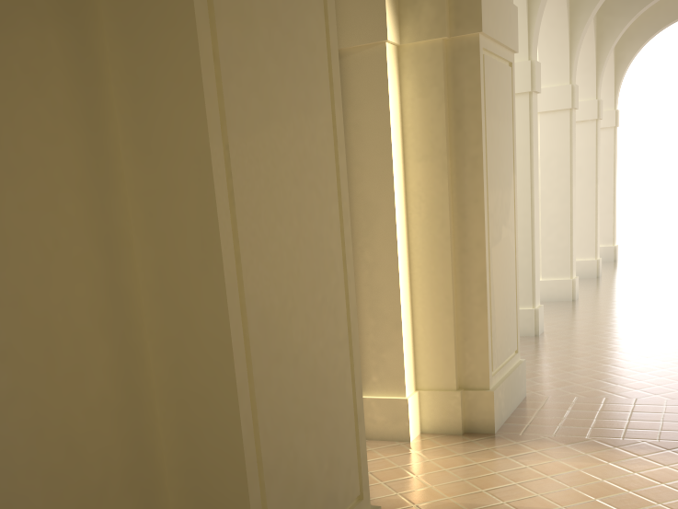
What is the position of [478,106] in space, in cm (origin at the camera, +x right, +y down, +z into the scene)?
(122, -126, 751)

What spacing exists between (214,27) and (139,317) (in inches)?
49.3

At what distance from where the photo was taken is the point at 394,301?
755 centimetres

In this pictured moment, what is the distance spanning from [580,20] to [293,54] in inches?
507

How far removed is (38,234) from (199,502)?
1.42 meters

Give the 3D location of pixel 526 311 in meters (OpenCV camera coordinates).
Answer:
(2.91, 0.89, 12.65)

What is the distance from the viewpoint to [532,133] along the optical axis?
12.5 metres

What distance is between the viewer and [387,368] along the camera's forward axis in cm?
763

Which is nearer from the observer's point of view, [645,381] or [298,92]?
[298,92]

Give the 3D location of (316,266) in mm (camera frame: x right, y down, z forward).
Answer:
(-121, 65, 4283)

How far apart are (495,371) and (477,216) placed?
156 cm

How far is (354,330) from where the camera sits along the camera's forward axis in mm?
4716

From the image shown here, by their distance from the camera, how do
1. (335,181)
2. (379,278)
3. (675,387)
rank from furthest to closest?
1. (675,387)
2. (379,278)
3. (335,181)

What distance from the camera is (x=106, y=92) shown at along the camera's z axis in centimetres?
355

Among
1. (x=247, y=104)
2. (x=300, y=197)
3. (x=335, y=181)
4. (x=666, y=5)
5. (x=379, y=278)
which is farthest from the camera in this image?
(x=666, y=5)

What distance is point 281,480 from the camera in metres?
3.81

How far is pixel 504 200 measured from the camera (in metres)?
8.29

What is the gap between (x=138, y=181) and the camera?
11.8 feet

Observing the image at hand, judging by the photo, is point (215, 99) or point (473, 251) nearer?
point (215, 99)

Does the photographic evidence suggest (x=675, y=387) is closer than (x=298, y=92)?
No

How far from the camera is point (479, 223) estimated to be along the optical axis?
7.58m

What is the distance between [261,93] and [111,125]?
0.70 metres

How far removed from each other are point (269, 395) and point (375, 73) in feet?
14.3
